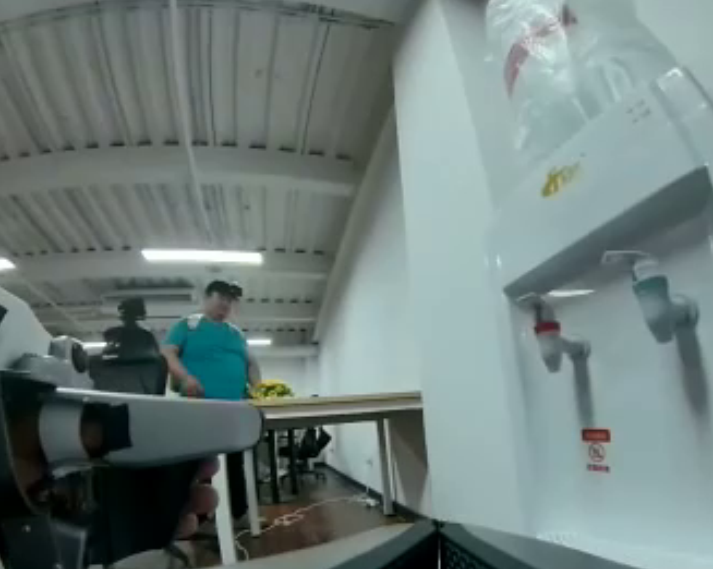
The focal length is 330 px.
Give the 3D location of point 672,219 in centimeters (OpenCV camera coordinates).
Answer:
(23.7, -6.8, 18.8)

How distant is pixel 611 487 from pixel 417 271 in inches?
37.74

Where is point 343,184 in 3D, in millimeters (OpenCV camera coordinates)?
(-131, -896, 3070)

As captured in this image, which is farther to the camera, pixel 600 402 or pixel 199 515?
pixel 600 402

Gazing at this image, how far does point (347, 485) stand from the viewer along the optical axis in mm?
3022

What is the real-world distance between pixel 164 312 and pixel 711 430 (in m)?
5.467

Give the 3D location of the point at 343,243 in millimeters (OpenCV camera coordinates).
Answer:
(-135, -420, 3488)

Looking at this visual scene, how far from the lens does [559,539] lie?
222 mm

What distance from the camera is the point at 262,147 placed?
3.083 meters

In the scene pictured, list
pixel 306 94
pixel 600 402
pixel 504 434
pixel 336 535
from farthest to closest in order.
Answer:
1. pixel 306 94
2. pixel 336 535
3. pixel 504 434
4. pixel 600 402

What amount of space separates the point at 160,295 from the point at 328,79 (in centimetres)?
376.7

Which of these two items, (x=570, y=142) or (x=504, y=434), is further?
(x=504, y=434)

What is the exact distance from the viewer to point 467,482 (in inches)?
27.20

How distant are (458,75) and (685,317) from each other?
1.076 metres

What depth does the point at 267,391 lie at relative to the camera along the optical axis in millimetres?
1702

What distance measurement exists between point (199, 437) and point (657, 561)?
33.0 cm

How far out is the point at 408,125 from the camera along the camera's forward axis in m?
1.391

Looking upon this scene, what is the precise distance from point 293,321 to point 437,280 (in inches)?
170.02

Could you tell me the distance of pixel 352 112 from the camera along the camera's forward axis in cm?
272.5

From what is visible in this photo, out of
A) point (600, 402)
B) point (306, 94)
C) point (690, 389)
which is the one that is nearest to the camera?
point (690, 389)

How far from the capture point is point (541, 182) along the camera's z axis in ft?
1.043

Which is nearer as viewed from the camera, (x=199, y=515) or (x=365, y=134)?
(x=199, y=515)

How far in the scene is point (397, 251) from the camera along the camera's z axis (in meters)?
2.068
